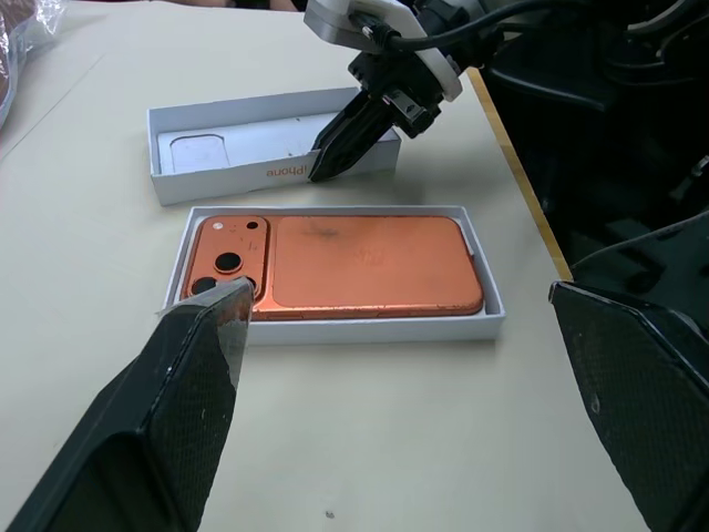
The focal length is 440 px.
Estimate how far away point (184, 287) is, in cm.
22.9
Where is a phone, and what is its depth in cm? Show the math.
Location: (311, 266)
Edge pixels: (187, 267), (474, 268)
Size in the image = √((474 - 187)² + (268 - 267)²) = 287 px
Actual size ≈ 16.1 cm
Distance from the camera = focal length · actual size / size in the image = 440 · 16.1 / 287 = 24.7 cm
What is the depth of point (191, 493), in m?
0.066
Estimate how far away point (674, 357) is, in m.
0.064
